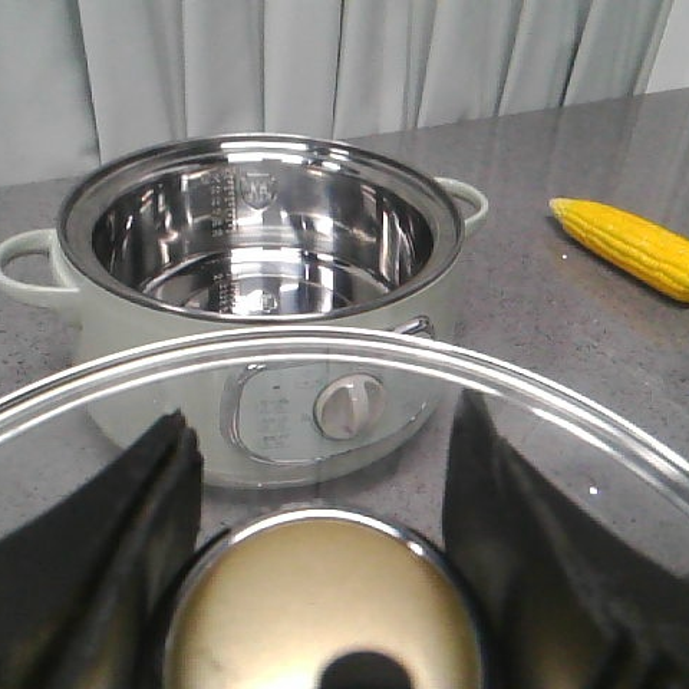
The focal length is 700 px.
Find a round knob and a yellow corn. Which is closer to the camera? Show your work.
Round knob: at (352, 402), depth ≈ 35.6 cm
Yellow corn: at (676, 266), depth ≈ 58.7 cm
Depths: 35.6 < 58.7
Closer: round knob
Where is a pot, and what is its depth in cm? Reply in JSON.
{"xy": [201, 236], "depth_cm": 51.6}
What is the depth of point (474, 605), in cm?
9.6
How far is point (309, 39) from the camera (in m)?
0.794
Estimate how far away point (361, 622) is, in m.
0.090
